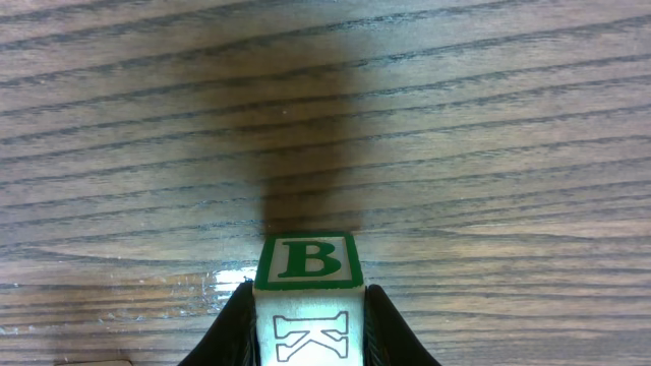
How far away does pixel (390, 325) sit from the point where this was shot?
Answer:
6.9 cm.
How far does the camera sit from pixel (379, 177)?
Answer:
10.7 cm.
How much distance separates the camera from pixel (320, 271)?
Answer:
8.8 cm.
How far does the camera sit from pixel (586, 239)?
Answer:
12.0 cm.
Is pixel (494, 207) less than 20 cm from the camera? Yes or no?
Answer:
Yes.
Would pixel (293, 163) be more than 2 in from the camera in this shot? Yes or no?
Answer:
Yes.
